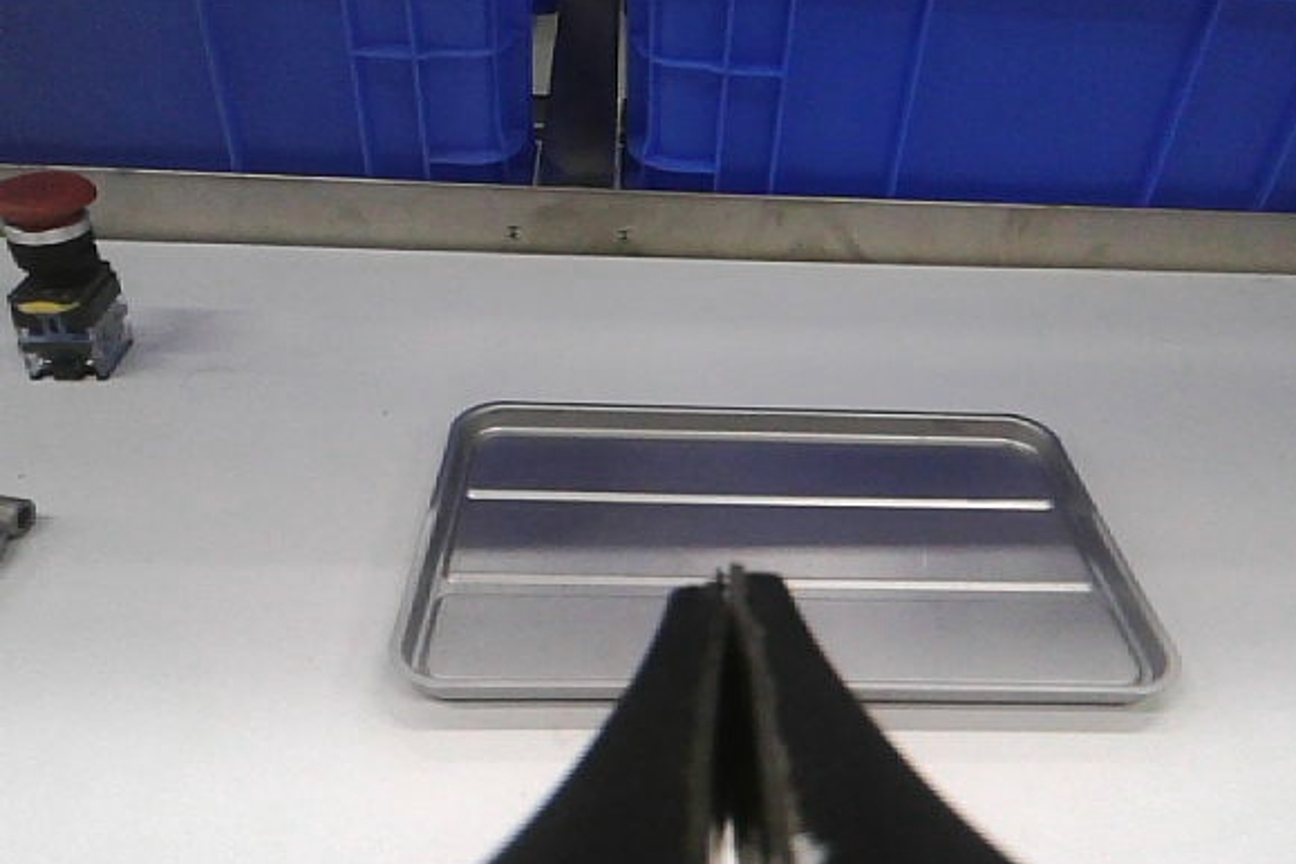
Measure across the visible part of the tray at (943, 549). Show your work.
Actual span ≈ 23.9 cm
Edge pixels: (422, 551), (1120, 556)
Span in pixels = √((1120 - 422)² + (556 - 551)²) = 698 px
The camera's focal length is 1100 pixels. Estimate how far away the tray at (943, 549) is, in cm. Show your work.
Distance from the camera = focal length × actual span / span in pixels = 1100 × 23.9 / 698 = 37.7 cm
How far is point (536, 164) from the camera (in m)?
0.586
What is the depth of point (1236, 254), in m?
0.607
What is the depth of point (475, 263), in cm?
56.2
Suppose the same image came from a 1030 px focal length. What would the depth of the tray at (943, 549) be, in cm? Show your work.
Distance from the camera = focal length × actual span / span in pixels = 1030 × 23.9 / 698 = 35.3 cm
